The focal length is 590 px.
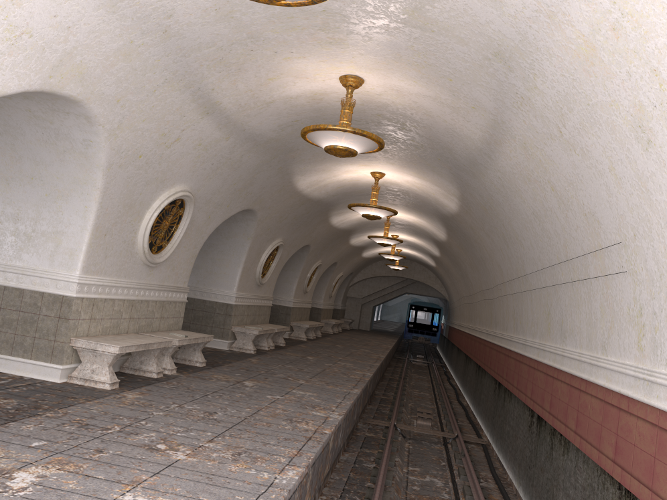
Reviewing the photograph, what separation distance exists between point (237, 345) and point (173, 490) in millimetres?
8912

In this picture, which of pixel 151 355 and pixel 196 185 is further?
pixel 196 185

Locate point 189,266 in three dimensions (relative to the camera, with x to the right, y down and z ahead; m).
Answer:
(-2.40, 0.27, 9.92)

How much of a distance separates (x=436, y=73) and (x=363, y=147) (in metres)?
1.20

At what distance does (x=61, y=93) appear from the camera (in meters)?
5.26

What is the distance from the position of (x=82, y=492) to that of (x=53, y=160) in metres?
4.18

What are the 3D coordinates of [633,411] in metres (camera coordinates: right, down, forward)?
(2.31, 1.25, 4.61)

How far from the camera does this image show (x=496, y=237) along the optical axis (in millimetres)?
10328

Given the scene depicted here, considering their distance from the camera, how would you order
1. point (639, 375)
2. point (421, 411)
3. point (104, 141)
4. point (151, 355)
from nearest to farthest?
point (639, 375), point (104, 141), point (151, 355), point (421, 411)

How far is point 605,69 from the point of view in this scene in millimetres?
3855

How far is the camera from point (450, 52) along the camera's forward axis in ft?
18.1

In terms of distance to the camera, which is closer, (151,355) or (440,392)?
(151,355)

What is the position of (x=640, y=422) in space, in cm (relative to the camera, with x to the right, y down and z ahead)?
(228, 129, 444)

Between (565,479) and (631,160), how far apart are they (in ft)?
13.0

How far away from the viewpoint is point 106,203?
6.91m

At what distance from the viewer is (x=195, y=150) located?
7855 mm

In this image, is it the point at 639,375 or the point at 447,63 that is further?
the point at 447,63

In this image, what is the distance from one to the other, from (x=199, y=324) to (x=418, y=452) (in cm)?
522

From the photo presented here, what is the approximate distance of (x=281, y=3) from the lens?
386 centimetres

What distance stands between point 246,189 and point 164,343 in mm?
3387

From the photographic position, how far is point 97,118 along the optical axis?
5884 millimetres

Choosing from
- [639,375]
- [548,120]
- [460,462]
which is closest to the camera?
[639,375]

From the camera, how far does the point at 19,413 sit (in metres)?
5.16
